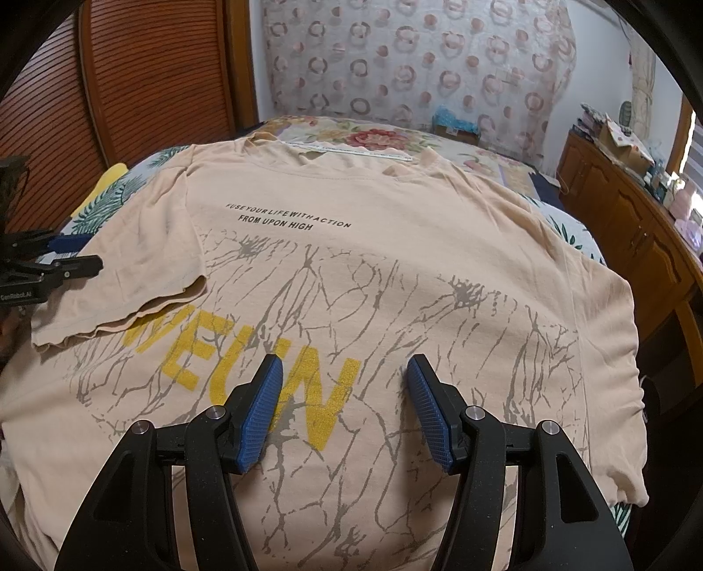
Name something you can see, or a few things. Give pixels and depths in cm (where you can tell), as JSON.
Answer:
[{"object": "wooden sideboard", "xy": [637, 229]}, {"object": "slatted wooden door", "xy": [131, 79]}, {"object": "peach T-shirt", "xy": [396, 272], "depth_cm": 15.5}]

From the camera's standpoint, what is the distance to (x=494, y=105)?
131.7 cm

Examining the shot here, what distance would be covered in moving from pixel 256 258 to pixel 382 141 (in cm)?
109.1

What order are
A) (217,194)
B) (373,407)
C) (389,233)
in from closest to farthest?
(373,407), (389,233), (217,194)

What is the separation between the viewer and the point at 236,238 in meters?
0.181

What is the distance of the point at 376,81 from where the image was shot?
4.889 ft

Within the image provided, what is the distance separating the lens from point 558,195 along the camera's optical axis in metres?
1.435

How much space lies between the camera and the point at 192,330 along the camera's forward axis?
13.5cm

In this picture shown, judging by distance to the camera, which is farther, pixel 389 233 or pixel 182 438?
pixel 389 233

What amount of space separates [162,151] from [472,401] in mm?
556

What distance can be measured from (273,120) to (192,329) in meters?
1.400

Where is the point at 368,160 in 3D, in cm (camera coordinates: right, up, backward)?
(2.6, 13.8, -26.5)

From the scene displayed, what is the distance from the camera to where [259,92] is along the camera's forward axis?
5.625ft

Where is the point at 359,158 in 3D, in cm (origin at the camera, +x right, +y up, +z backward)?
(1.6, 14.2, -26.8)

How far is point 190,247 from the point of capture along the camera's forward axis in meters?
0.179

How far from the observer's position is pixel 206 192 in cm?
22.6

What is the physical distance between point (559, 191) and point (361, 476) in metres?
2.196

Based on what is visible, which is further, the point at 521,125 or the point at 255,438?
the point at 521,125
